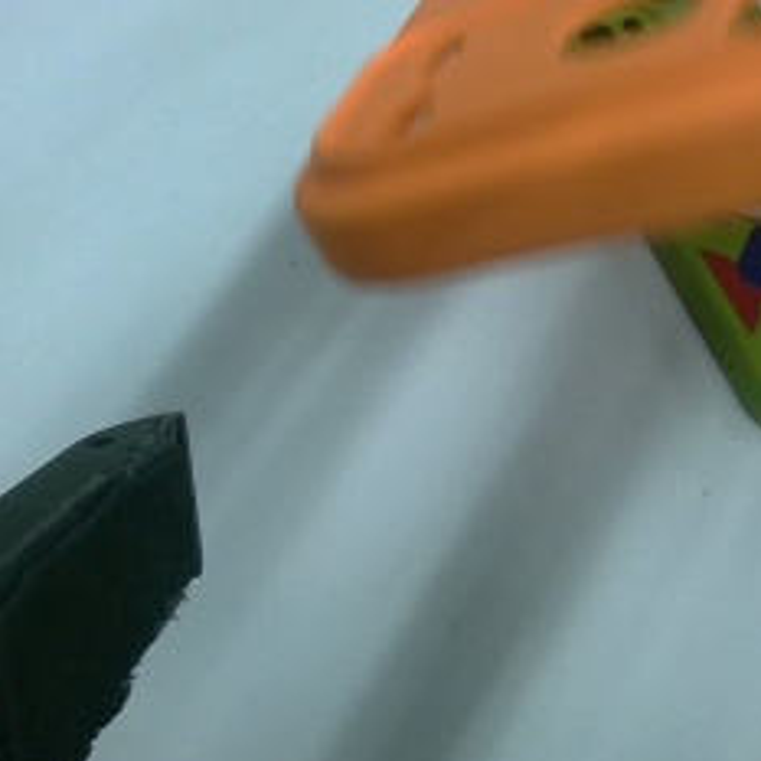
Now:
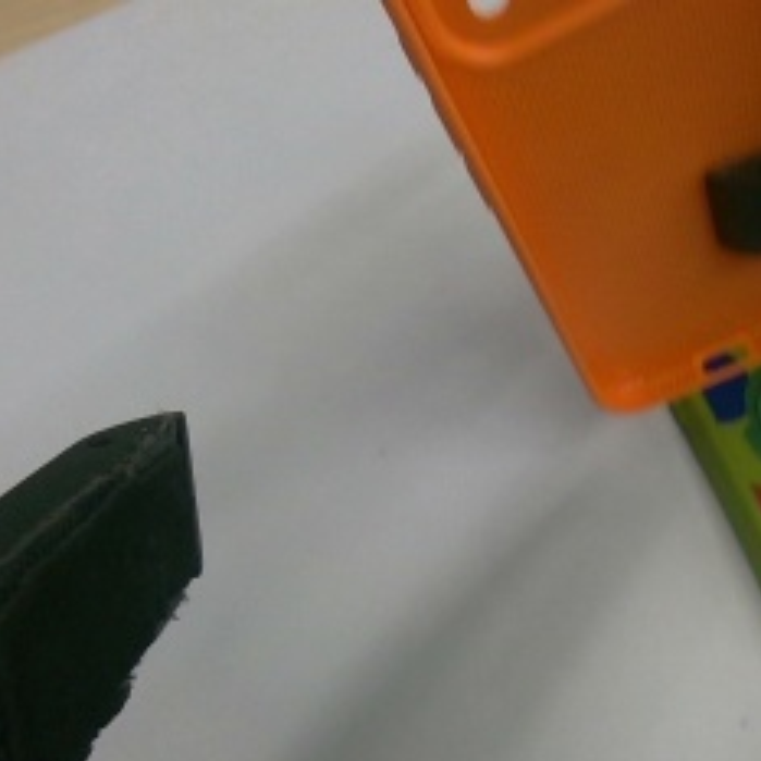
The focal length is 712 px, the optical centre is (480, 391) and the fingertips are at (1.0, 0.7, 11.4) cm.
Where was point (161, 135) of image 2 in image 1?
out of view
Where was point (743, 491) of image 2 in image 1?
[691, 257]
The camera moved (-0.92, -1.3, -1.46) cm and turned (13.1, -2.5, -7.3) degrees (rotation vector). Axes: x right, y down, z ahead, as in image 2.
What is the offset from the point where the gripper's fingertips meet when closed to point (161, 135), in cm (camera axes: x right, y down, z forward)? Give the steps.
Match in image 1: out of view, so can't triangulate
Estimated depth ~ 28.3 cm
Right of the camera ~ -12.8 cm
Down from the camera ~ -10.3 cm
From the fingertips = (right, down, depth) - fingertips = (-12.8, -10.3, 28.3) - (1.0, 0.7, 11.4) = (-13.8, -11.0, 16.9) cm
Between the fingers? no
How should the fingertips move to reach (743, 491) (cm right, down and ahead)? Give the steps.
Match in image 1: (691, 257)
Lens distortion: small
Corrected for the turn = (691, 257) rotated by (-13.1, 2.5, 7.3) degrees = (728, 450)
Disparity in y = 450 - 491 = -41 px
Pixels from centre = 450 - 391 = 59 px
Depth = (focal length * move down - pixels from centre * move ahead) / disparity = (712 * (-1.3) - 59 * (-1.46)) / (-41) = (-925.6 - (-86.14)) / (-41) = -839.46 / (-41) = 20.5 cm
Right of the camera = (x - centre x) * depth / focal length = (743 - 480) * 20.5 / 712 = 7.6 cm
Down from the camera = (y - centre y) * depth / focal length = (491 - 391) * 20.5 / 712 = 2.9 cm
From the fingertips = (right, down, depth) - fingertips = (7.6, 2.9, 20.5) - (1.0, 0.7, 11.4) = (6.6, 2.2, 9.1) cm
Between the fingers? no
